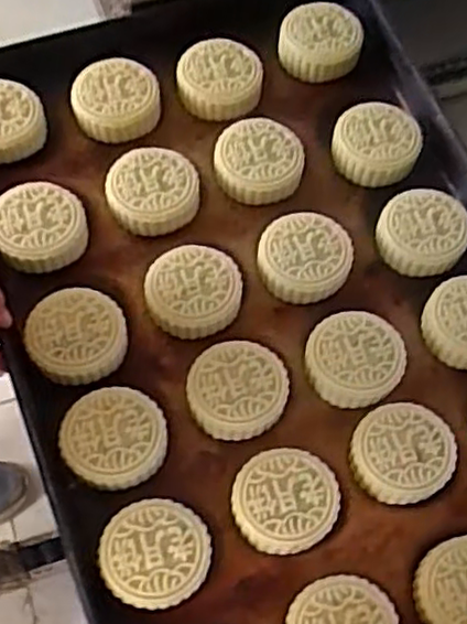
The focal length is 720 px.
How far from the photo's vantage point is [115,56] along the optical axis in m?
0.664

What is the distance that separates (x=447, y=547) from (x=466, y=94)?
1.481ft

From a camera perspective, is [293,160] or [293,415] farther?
[293,160]

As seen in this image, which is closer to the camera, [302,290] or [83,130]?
[302,290]

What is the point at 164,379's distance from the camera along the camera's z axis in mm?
539

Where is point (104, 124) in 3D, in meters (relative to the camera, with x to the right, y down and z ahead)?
(-0.106, -0.150, 0.635)

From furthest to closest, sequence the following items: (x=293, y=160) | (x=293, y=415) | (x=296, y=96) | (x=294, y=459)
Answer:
(x=296, y=96)
(x=293, y=160)
(x=293, y=415)
(x=294, y=459)

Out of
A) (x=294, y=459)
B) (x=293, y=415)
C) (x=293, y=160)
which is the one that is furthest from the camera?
(x=293, y=160)

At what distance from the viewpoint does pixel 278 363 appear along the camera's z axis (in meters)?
0.524

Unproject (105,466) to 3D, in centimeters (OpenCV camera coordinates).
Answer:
(-8.6, 10.6, 47.8)

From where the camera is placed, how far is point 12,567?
46.9 centimetres

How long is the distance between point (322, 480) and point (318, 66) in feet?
1.247

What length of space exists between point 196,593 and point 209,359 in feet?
0.537

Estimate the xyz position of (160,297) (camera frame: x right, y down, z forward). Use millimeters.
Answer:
(-54, -8, 546)

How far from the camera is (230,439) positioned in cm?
51.3

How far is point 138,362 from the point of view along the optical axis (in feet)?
1.797

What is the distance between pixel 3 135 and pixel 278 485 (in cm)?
36.1

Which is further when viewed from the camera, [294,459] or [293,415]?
[293,415]

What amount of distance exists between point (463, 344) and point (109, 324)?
26.1cm

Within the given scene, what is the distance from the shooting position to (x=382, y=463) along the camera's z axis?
48.7cm

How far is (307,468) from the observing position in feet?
1.578

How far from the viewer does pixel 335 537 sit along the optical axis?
0.482 meters

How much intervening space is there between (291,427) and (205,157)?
0.250 meters
